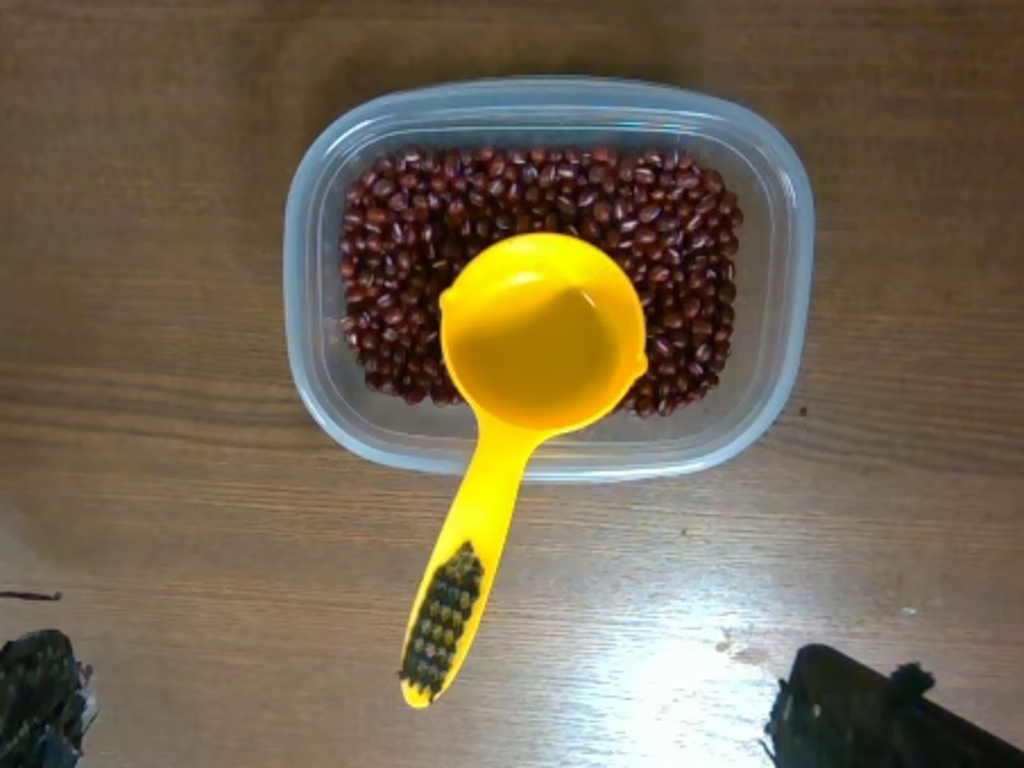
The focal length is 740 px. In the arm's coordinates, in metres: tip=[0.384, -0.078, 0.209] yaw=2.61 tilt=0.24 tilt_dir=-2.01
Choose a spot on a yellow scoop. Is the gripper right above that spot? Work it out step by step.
Yellow scoop: pixel (540, 340)
Where the gripper would land: (452, 405)
Offset right in the picture ≈ 0.029 m
Offset up in the picture ≈ 0.028 m
Picture right, in the arm's axes = (cos(yaw), sin(yaw)) = (cos(2.61), sin(2.61)) = (-0.862, 0.507)
Picture up, in the arm's axes = (-sin(yaw), cos(yaw)) = (-0.507, -0.862)
Move = offset right × picture right + offset up × picture up = 0.029 × (-0.862, 0.507) + 0.028 × (-0.507, -0.862) = (-0.039, -0.009) m
Target = tip + move = (0.384, -0.078) + (-0.039, -0.009) = (0.345, -0.087) m
Length of the move = √((-0.039)² + (-0.009)²) = 0.040 m
Lined up (within 0.02 m)? 0.040 ≥ 0.02, so no
